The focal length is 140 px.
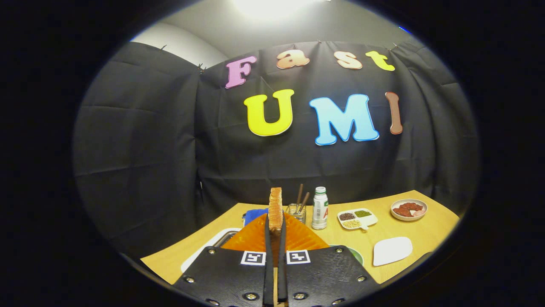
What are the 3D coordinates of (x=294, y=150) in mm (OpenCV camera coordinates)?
(92, -50, 725)

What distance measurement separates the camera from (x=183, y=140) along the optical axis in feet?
2.652

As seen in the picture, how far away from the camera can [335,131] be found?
2.147ft

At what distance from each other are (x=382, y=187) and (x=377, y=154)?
225 millimetres

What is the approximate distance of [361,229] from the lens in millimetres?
395

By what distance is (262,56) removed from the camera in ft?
2.420

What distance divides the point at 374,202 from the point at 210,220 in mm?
1139

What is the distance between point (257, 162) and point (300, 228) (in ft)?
2.269

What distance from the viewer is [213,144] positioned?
2.805ft

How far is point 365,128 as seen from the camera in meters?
0.599

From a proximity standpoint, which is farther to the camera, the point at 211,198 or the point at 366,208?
the point at 211,198

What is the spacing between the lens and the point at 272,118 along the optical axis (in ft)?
2.440

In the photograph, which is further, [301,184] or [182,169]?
[182,169]

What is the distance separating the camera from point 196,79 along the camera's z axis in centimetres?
83.3

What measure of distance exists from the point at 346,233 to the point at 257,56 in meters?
1.294

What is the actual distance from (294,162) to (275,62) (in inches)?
29.98

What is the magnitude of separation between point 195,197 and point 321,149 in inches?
36.97

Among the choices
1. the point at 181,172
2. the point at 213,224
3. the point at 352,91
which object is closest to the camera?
the point at 213,224

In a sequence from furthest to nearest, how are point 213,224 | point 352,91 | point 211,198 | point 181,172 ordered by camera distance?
point 211,198 → point 181,172 → point 352,91 → point 213,224

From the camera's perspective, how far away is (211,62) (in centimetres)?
85.5

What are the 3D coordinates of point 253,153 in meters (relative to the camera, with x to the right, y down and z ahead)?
(-0.130, -0.035, 0.785)

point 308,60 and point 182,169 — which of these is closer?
point 308,60

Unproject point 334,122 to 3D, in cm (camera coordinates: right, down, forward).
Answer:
(29.3, -21.7, 65.0)
